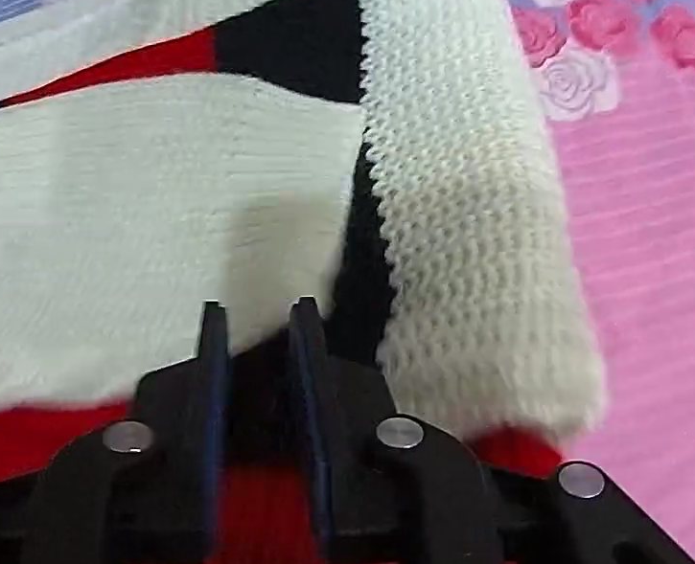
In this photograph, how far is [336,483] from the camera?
0.262 ft

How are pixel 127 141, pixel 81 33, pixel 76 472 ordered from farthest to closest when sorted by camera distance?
pixel 81 33
pixel 127 141
pixel 76 472

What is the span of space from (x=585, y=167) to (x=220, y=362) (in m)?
0.143

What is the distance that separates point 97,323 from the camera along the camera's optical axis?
0.173 m

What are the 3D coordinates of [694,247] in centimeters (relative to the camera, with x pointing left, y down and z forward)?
(-11.6, -0.6, 17.3)

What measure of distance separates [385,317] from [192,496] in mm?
88

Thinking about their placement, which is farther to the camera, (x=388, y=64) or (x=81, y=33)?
(x=81, y=33)

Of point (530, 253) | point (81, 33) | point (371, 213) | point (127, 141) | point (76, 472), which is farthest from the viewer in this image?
point (81, 33)

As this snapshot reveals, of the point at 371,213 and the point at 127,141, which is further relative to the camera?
the point at 127,141

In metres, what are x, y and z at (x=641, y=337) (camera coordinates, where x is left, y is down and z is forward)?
(-0.092, 0.021, 0.169)

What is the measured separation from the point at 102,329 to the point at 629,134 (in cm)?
18.8

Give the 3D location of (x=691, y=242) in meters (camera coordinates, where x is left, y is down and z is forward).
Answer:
(-0.115, -0.008, 0.174)

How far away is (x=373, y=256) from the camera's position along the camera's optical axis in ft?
0.529

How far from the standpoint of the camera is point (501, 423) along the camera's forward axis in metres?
0.132

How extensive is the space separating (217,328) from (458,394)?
2.35 inches

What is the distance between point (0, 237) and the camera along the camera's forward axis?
0.615ft

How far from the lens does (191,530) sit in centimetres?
6.9

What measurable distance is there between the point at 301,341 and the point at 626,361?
11.3cm

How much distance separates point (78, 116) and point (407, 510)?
185 mm

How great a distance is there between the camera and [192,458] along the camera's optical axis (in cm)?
8.1

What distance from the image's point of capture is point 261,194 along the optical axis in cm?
17.5

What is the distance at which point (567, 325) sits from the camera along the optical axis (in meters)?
0.134

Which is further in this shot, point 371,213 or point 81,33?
point 81,33
